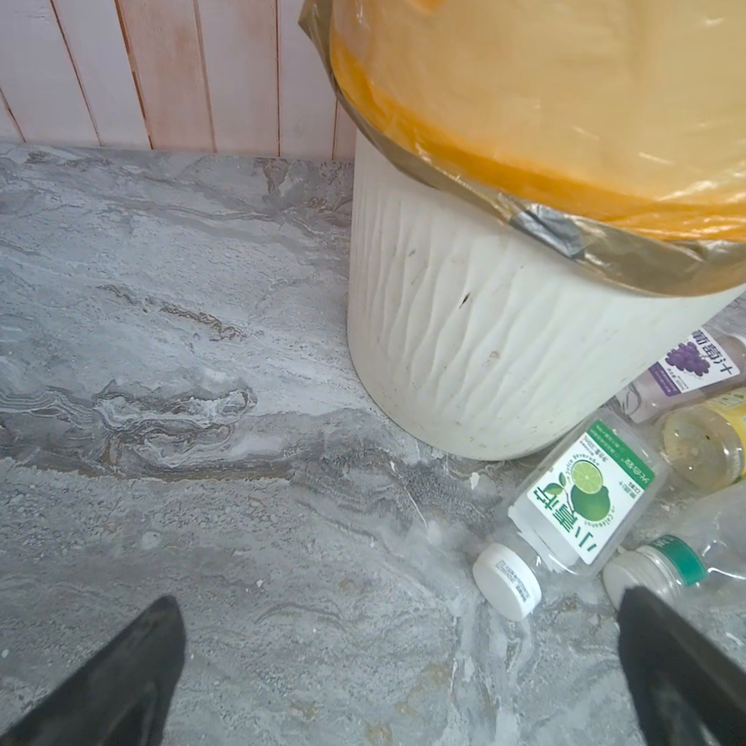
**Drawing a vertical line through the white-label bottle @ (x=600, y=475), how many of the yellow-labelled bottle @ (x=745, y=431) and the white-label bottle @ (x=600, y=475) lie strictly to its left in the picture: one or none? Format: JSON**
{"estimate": "none"}

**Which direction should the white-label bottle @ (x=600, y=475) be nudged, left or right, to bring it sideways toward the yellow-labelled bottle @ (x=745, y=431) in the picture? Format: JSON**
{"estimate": "right"}

